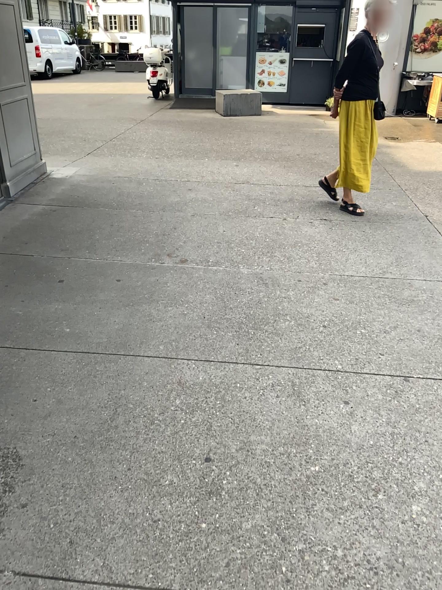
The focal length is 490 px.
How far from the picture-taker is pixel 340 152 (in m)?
4.27

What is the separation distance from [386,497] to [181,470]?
2.36 ft

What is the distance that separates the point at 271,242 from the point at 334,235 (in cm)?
55

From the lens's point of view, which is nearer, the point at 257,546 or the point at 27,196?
the point at 257,546

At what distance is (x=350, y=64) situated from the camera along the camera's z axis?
13.0ft

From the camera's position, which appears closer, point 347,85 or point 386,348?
point 386,348

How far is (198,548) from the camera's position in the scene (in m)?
1.51

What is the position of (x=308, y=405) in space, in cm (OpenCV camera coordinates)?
(38, 51, 212)

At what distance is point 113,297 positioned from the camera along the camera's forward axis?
2988 mm

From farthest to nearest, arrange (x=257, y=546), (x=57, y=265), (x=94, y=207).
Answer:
(x=94, y=207) > (x=57, y=265) > (x=257, y=546)

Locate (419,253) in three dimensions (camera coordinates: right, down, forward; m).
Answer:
(1.50, -0.26, 3.69)

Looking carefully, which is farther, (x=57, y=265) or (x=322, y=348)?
(x=57, y=265)

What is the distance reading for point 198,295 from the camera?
303cm

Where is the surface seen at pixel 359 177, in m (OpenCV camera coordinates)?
(1.21, -0.97, 4.27)

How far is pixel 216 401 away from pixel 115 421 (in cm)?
44

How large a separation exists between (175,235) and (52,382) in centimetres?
195

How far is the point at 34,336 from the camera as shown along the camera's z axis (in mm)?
2586

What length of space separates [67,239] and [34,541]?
264 cm

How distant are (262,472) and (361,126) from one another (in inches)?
129

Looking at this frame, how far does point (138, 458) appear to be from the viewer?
1.83 meters

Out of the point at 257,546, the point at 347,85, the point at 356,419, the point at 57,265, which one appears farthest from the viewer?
the point at 347,85

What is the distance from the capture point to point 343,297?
9.94 feet

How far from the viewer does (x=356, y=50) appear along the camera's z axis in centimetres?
392
